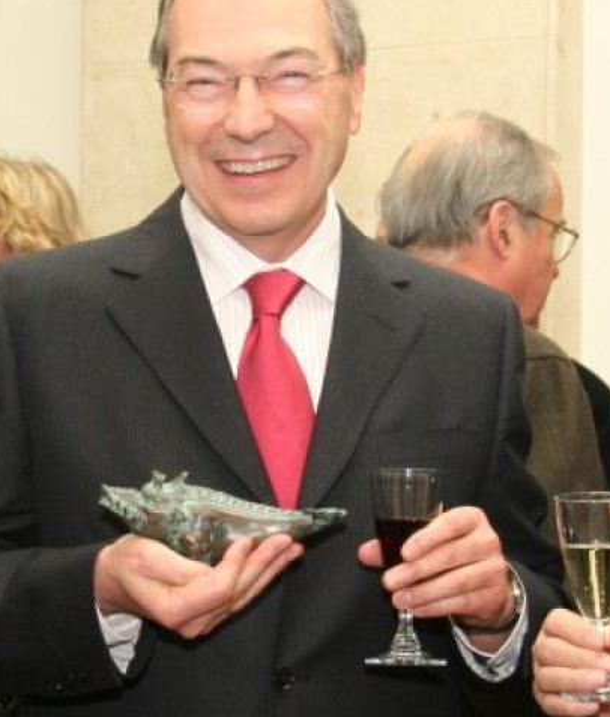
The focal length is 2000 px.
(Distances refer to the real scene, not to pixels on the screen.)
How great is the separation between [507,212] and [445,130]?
0.26 meters

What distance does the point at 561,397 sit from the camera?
3.63 meters

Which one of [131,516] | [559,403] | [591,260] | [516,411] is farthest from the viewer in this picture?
[591,260]

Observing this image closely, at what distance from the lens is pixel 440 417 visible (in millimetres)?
2630

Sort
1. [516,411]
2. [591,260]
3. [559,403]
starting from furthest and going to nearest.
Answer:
[591,260]
[559,403]
[516,411]

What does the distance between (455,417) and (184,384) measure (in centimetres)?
37

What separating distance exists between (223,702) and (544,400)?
134 centimetres

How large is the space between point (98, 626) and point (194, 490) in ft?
0.71

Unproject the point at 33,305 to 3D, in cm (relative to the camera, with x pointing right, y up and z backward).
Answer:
(-35, 7, -258)

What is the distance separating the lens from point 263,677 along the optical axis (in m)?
2.46

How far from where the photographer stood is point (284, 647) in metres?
2.48

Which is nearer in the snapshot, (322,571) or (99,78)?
(322,571)

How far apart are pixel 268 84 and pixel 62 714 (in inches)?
33.9

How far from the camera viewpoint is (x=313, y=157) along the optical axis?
105 inches

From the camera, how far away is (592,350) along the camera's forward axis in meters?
5.22

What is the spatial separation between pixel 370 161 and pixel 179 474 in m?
2.93

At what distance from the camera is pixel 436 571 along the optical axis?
2.35 meters

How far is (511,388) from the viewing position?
2.71 meters

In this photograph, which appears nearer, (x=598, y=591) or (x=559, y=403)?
(x=598, y=591)

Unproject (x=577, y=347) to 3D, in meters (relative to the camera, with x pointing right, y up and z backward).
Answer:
(0.71, 0.03, -5.21)

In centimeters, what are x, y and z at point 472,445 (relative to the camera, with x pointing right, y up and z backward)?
(22, -11, -264)

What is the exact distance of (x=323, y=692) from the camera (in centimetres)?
247

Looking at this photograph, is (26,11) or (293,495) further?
(26,11)
